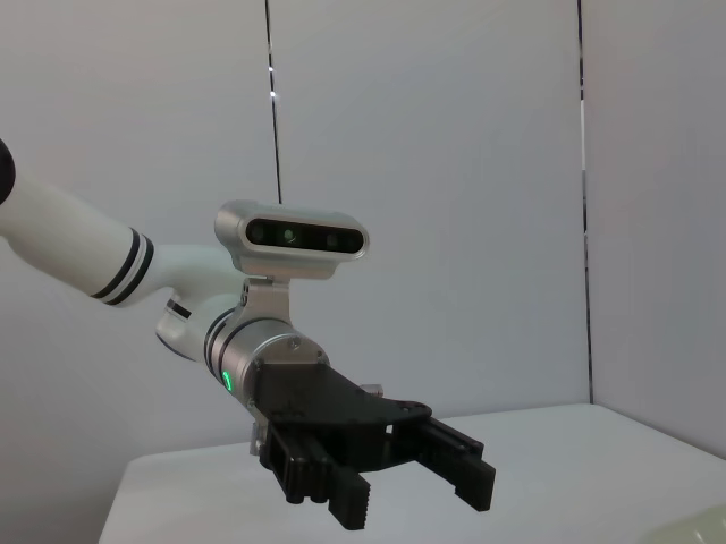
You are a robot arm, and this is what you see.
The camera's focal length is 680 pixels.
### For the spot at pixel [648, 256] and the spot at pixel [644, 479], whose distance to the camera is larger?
spot at pixel [648, 256]

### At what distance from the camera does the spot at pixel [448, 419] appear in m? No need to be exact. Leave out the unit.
0.89

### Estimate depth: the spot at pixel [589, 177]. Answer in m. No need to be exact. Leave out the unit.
0.89

